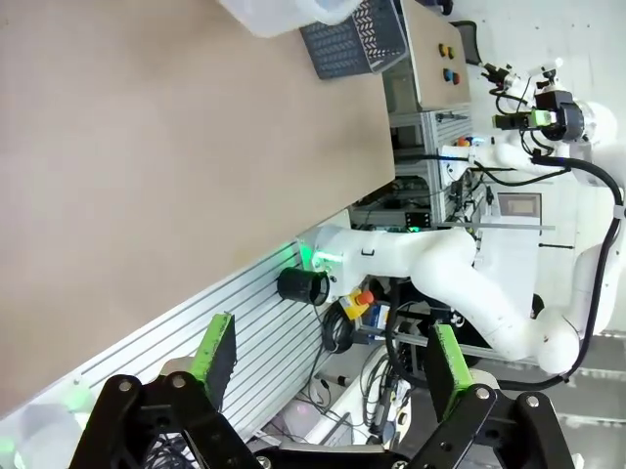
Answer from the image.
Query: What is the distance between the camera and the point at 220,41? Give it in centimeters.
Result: 49.6 cm
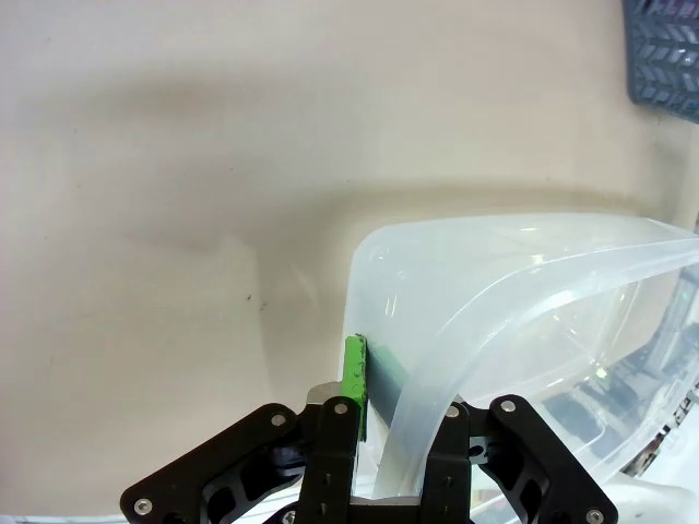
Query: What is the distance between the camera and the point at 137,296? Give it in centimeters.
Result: 15.2 cm
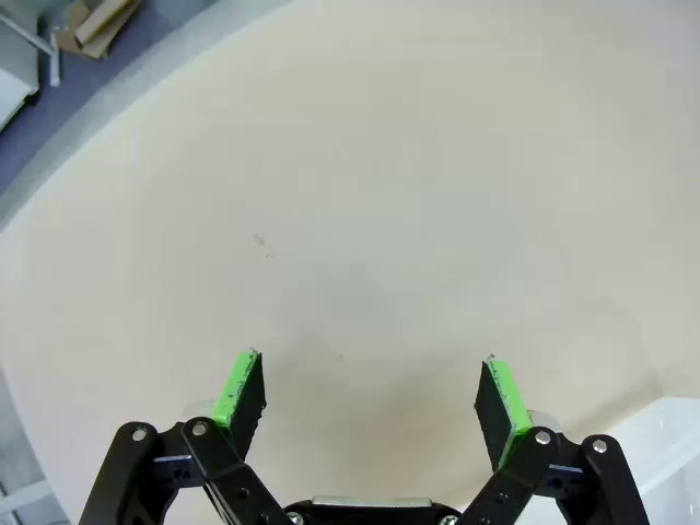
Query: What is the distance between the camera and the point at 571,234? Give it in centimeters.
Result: 22.4 cm
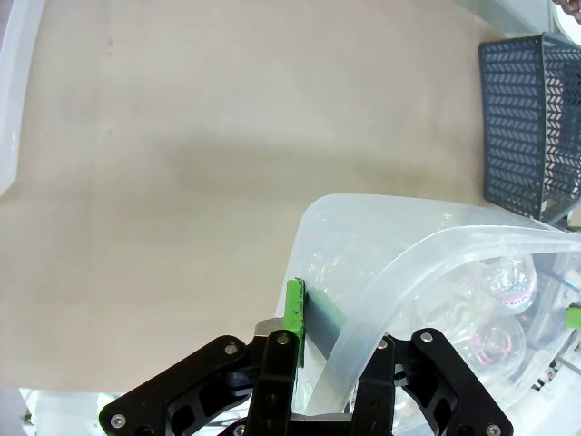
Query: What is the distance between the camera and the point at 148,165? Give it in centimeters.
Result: 30.8 cm
